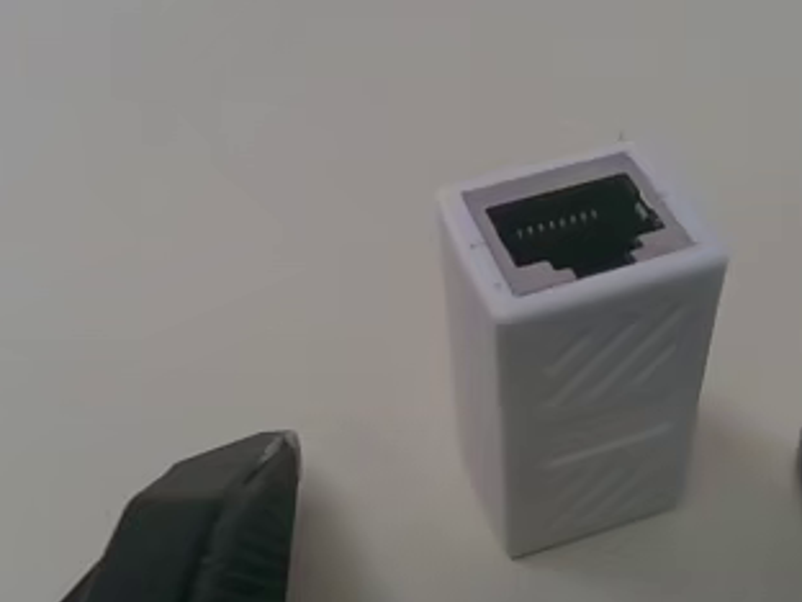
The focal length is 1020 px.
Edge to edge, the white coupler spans 2.3cm.
